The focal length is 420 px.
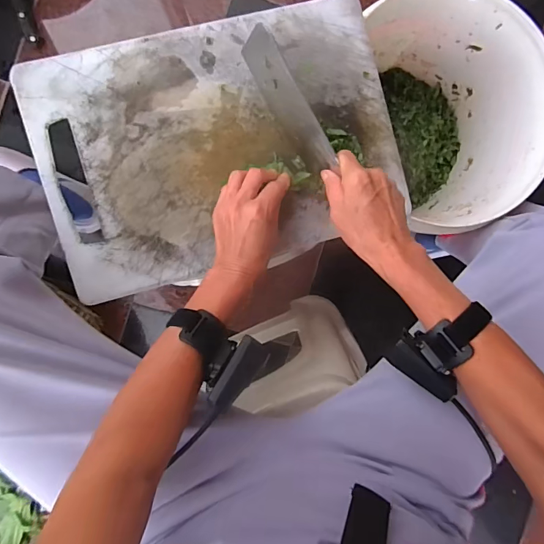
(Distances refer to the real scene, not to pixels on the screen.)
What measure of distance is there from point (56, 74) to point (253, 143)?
0.753 ft

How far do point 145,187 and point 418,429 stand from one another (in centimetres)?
40.0

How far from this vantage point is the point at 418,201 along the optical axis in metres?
0.786

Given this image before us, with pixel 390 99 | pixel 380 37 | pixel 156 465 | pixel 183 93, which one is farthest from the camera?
pixel 390 99

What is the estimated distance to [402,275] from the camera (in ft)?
1.166

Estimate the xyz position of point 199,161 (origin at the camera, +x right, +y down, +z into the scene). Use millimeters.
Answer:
(-82, -130, 488)

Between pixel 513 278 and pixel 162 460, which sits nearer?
pixel 162 460

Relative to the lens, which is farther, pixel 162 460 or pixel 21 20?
pixel 21 20

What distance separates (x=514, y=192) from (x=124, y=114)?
511 millimetres

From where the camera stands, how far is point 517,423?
1.015 ft

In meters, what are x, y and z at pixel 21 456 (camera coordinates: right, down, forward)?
(-0.224, 0.164, 0.426)

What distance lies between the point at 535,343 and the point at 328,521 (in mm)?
244

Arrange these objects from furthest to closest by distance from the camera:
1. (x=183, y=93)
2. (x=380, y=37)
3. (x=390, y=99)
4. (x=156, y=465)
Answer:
(x=390, y=99)
(x=380, y=37)
(x=183, y=93)
(x=156, y=465)

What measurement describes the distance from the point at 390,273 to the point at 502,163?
39.4 cm

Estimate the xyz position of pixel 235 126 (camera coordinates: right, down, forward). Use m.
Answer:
(-0.041, -0.171, 0.484)

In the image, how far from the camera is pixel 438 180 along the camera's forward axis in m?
0.773

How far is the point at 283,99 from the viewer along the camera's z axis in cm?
41.1

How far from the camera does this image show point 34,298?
44.6 cm

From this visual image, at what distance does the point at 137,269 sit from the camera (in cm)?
50.5

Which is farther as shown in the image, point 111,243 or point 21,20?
point 21,20

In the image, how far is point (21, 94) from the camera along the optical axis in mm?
484

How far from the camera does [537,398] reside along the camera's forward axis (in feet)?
0.994

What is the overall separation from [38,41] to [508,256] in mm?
840
